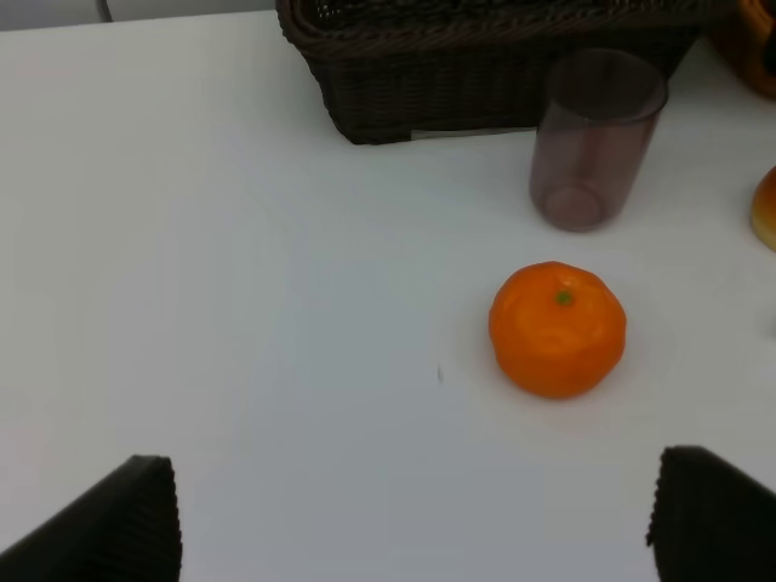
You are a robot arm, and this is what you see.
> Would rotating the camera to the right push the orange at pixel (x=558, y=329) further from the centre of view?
no
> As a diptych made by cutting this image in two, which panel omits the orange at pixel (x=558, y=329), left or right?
left
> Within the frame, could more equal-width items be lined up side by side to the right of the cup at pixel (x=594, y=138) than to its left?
no
